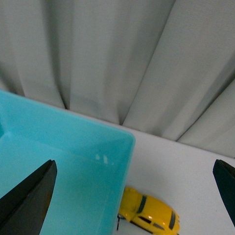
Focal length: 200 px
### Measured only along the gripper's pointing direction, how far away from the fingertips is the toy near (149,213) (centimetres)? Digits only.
10.2

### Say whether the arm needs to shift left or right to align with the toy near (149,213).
right

